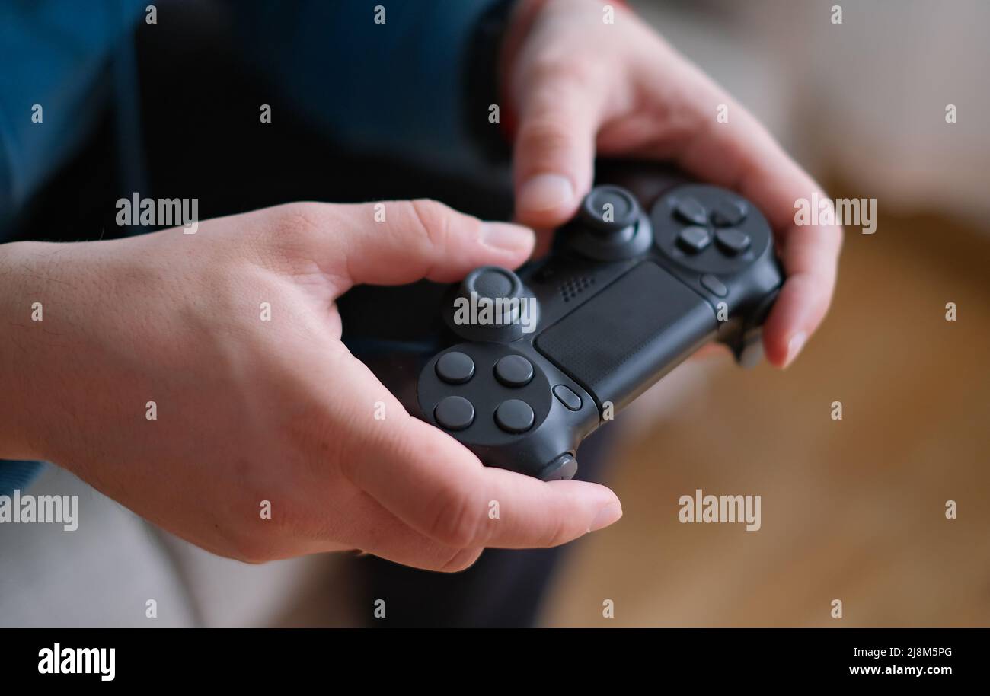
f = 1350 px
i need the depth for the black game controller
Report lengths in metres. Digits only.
0.402
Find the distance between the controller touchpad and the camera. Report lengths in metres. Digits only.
0.399
